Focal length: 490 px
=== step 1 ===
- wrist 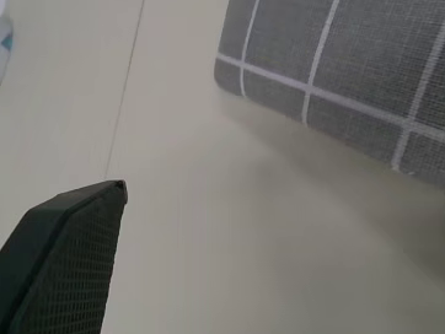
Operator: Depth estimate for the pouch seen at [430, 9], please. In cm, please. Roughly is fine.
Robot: 8 cm
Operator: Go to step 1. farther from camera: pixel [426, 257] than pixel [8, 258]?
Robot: yep
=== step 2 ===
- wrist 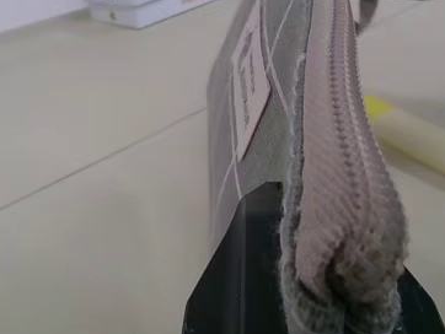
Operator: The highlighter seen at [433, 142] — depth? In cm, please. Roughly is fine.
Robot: 28 cm
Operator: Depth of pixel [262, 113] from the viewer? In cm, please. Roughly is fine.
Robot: 13 cm
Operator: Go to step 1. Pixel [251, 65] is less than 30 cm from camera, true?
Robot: yep
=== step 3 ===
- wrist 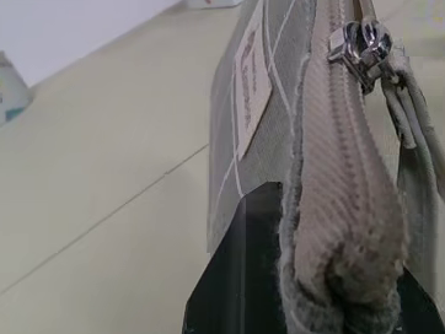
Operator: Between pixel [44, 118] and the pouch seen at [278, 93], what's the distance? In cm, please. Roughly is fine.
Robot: 40 cm
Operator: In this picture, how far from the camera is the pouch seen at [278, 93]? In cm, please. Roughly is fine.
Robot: 12 cm
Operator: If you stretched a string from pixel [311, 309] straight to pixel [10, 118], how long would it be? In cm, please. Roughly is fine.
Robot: 52 cm
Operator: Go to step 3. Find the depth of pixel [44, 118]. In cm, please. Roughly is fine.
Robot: 48 cm
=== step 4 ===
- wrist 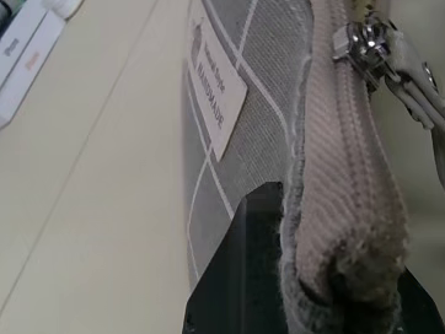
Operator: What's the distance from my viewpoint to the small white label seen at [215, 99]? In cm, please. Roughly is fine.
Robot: 13 cm
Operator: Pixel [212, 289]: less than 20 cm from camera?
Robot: yep
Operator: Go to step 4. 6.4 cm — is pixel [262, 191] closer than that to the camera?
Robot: nope
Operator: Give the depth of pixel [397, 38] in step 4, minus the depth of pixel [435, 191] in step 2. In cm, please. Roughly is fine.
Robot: -18 cm
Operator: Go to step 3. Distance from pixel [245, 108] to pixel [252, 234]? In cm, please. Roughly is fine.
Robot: 7 cm
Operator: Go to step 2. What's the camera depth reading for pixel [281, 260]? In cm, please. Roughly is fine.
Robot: 6 cm
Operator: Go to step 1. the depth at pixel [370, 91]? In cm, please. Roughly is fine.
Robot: 9 cm
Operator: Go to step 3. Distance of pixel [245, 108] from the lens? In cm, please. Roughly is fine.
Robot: 14 cm
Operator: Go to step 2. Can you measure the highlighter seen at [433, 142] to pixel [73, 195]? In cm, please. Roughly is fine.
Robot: 21 cm
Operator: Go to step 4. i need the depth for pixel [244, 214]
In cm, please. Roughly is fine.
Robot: 7 cm
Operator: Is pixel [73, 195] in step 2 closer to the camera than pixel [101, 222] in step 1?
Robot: nope
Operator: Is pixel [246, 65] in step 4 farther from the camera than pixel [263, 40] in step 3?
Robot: nope
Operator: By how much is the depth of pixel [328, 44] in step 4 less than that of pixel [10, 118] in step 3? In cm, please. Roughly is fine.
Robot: 45 cm
